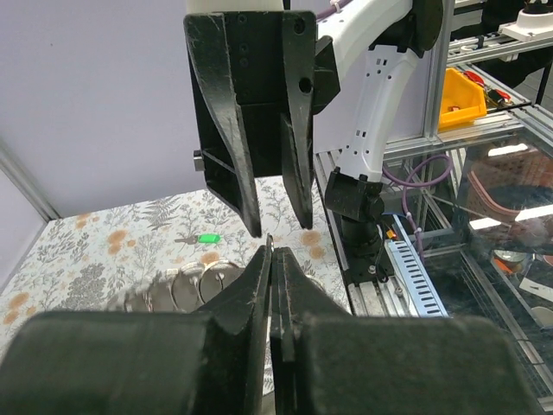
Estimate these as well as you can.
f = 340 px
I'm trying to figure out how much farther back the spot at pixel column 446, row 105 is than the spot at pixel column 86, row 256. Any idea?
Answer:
About 7.2 inches.
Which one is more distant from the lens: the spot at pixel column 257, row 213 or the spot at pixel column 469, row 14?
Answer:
The spot at pixel column 469, row 14.
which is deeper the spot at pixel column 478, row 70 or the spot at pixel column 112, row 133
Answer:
The spot at pixel column 478, row 70.
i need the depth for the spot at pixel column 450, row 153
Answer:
About 30.9 inches.
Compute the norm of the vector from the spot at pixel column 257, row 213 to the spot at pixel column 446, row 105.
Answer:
About 37.3 inches.
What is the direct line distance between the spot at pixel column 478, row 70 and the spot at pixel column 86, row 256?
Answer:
About 48.4 inches.
